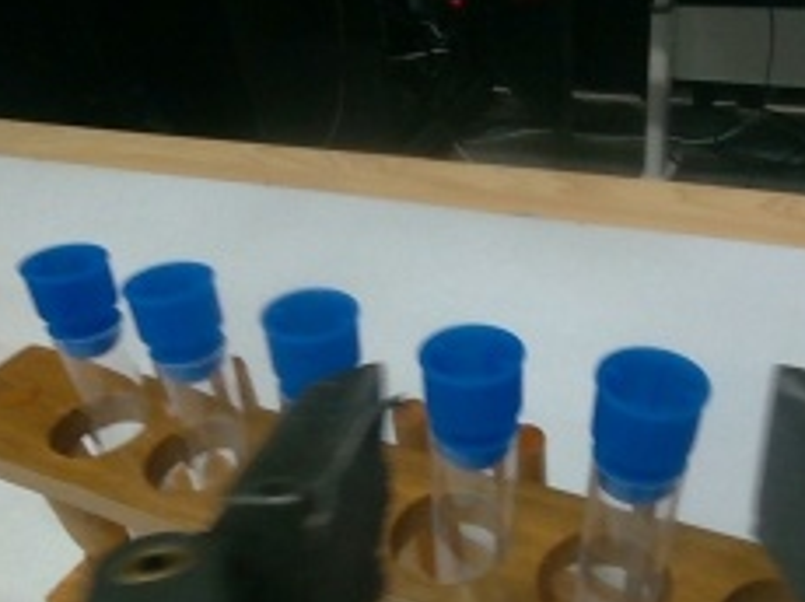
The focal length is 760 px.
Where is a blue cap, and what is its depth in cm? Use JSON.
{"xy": [470, 358], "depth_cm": 11.9}
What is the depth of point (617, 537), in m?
0.12
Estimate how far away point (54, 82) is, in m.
1.47
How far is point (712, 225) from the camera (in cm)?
42.7
